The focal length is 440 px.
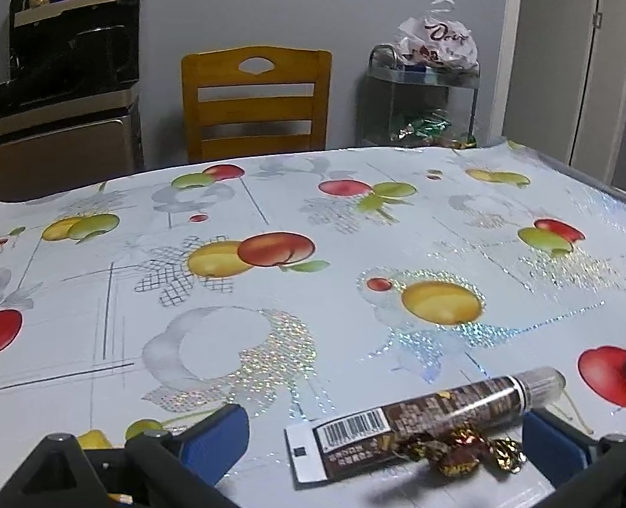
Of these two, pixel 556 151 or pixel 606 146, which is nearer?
pixel 606 146

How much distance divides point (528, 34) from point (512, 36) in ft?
3.255

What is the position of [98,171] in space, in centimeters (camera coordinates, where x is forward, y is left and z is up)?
(94.0, 50.7, 20.3)

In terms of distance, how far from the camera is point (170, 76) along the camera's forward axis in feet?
4.041

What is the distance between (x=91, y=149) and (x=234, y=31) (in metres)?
0.596

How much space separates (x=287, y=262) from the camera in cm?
33.4

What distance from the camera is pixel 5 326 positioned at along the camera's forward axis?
26.2 cm

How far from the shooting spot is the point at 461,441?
0.535ft

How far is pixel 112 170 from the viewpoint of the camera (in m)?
0.957

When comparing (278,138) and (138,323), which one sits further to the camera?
(278,138)

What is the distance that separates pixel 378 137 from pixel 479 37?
58.8cm

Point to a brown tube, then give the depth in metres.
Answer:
(424, 418), 0.177 metres

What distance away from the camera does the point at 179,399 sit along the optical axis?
0.209 metres

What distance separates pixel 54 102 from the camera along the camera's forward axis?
2.924ft

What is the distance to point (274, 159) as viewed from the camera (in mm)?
576

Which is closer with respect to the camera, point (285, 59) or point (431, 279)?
point (431, 279)

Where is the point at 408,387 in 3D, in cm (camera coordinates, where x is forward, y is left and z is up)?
(21.6, -4.8, -6.9)

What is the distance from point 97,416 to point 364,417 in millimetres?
136
